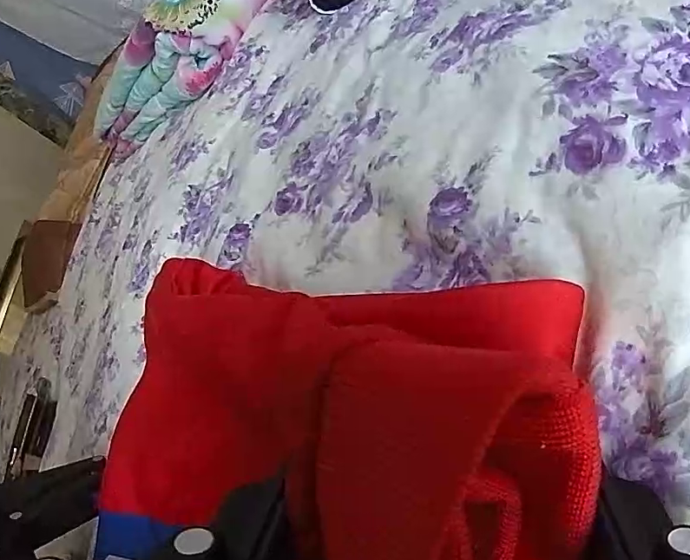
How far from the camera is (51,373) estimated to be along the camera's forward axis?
2.002 feet

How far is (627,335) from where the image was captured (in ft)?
0.34

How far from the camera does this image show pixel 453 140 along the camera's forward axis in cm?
17.5

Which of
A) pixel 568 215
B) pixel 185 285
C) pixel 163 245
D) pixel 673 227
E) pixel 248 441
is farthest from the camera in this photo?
pixel 163 245

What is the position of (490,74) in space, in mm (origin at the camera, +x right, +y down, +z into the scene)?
(50, -74, 175)

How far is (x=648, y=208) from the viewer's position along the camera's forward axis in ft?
0.36

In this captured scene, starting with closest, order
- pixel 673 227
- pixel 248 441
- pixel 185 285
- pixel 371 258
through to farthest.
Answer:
pixel 673 227 → pixel 248 441 → pixel 371 258 → pixel 185 285

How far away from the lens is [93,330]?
0.50 meters

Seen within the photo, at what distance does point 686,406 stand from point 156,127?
697 millimetres

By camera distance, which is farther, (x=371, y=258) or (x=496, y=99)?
(x=371, y=258)

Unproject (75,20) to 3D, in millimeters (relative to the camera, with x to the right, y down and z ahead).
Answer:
(-650, -593, 1018)

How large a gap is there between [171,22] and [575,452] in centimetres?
52.2

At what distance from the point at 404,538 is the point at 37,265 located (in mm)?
996

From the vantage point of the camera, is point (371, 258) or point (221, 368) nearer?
point (221, 368)

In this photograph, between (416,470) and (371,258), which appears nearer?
(416,470)

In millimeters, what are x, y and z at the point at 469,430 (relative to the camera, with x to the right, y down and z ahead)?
(19, 24, 80)

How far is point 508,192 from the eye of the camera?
5.74 inches

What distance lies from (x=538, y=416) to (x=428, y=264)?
0.08 m

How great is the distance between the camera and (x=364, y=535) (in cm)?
8.5

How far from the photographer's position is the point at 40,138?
1.69 m

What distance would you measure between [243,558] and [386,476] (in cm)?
2.9

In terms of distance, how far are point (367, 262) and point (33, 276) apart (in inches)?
37.39

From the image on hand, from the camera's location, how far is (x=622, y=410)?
0.315 feet
